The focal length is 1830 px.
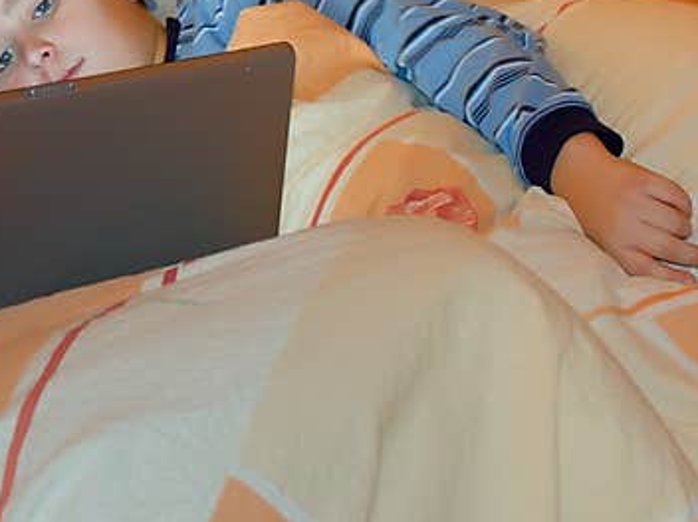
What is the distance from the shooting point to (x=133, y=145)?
119cm

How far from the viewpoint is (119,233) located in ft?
4.00

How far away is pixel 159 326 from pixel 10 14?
2.77 ft

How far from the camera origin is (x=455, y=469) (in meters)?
1.00

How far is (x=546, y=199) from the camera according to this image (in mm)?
1626

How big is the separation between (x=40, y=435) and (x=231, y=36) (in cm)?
100

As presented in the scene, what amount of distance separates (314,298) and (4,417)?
0.59 ft

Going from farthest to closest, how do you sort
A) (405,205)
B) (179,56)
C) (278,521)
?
(179,56) > (405,205) > (278,521)

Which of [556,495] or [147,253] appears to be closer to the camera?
[556,495]

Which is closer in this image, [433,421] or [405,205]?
[433,421]

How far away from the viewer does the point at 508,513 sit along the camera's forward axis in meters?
0.98

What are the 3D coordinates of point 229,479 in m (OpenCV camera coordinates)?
(-0.06, 0.11, 0.94)

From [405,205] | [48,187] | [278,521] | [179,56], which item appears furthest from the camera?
[179,56]

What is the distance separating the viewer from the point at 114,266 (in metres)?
1.23

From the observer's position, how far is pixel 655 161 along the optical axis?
167 centimetres

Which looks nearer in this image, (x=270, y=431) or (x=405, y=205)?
(x=270, y=431)

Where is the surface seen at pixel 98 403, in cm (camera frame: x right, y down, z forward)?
(-13, 7, 96)

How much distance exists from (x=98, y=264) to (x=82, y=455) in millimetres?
307

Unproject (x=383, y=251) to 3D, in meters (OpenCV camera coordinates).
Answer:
(0.02, -0.01, 1.04)

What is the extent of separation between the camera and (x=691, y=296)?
57.8 inches

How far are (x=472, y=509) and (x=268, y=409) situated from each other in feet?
0.40

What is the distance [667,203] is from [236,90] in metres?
0.47

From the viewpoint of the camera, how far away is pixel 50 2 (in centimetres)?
178
